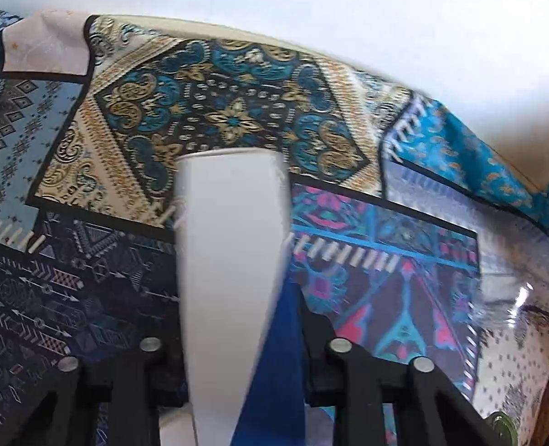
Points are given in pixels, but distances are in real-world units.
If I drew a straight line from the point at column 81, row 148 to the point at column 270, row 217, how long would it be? Approximately 144 millimeters.
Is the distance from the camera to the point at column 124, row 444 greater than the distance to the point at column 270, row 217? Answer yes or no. No.
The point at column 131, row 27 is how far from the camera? That's 128 millimeters.
